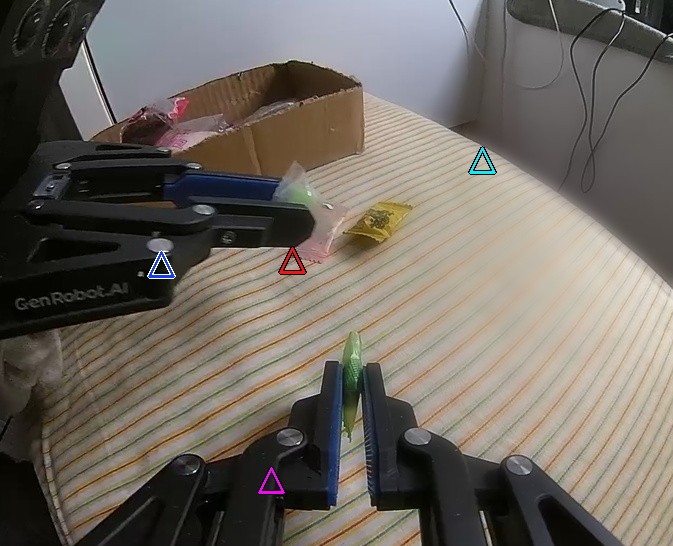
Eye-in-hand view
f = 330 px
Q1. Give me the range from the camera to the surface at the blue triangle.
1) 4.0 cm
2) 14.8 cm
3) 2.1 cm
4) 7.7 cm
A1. 4)

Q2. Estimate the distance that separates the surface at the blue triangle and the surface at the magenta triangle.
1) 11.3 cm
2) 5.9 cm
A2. 2)

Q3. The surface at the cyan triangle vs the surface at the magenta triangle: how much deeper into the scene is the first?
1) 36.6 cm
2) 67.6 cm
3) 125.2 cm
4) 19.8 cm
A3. 4)

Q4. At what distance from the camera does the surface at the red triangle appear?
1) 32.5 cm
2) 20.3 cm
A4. 2)

